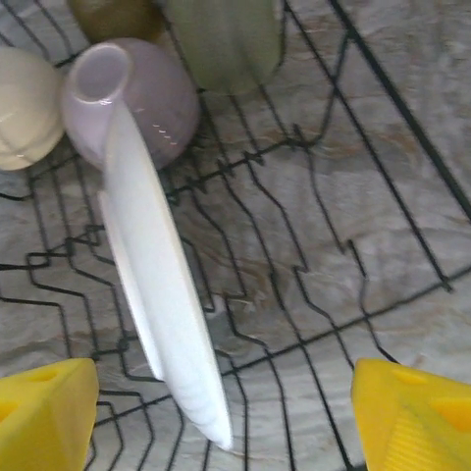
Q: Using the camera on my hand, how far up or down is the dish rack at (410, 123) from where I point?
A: up by 4cm
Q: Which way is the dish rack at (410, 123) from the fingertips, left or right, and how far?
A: right by 9cm
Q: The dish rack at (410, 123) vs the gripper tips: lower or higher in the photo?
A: higher
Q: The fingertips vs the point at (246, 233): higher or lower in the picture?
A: lower
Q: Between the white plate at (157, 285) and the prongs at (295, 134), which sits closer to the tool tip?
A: the white plate
